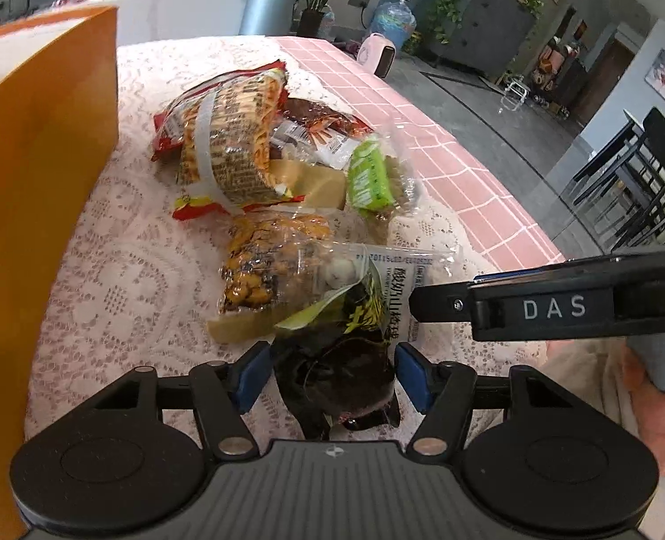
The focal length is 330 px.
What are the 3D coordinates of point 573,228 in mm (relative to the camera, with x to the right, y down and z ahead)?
(1245, -217, 1375)

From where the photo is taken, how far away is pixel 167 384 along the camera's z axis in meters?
0.086

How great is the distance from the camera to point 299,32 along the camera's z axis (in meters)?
1.528

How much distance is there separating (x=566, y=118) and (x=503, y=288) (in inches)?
218.00

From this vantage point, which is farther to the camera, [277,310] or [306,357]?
[277,310]

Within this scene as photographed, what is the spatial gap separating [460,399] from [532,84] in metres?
4.942

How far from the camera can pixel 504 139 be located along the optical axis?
1.708m

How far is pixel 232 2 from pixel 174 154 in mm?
1532

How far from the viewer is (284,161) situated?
0.650 ft

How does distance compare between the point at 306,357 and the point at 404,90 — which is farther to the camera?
the point at 404,90

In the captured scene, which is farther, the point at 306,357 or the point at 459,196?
the point at 459,196

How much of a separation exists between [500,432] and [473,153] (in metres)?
1.557

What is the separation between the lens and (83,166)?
0.517 ft

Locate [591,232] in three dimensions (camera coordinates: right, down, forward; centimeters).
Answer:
(147.4, -21.5, 146.3)

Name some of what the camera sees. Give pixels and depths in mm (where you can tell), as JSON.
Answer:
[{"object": "dark green-and-black packet", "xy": [337, 356], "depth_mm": 131}, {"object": "grey bin", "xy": [267, 3], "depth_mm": 1090}, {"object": "orange box", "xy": [34, 196]}]

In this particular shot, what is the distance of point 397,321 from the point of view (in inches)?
6.78

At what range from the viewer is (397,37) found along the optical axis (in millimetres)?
1816

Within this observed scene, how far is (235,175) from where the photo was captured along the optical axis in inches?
6.16
